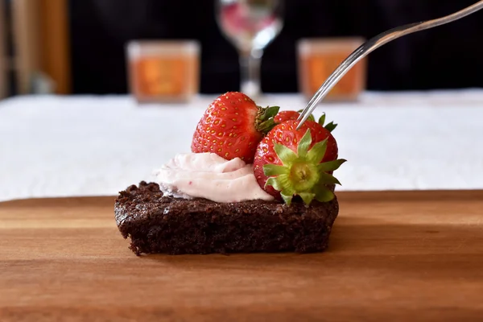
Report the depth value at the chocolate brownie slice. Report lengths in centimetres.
In camera coordinates, the chocolate brownie slice has a depth of 39.9 centimetres.
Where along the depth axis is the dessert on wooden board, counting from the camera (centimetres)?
The dessert on wooden board appears at a camera distance of 40.9 centimetres.
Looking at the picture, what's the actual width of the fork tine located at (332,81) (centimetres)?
To fit around the fork tine located at (332,81), the fingers should spread 0.4 centimetres.
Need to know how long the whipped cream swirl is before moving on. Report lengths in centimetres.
In the real world, the longest dimension of the whipped cream swirl is about 4.7 centimetres.
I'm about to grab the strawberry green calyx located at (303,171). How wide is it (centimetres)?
For the strawberry green calyx located at (303,171), the width is 2.8 centimetres.
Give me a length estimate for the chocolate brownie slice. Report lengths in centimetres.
Tip to tip, the chocolate brownie slice measures about 8.1 centimetres.
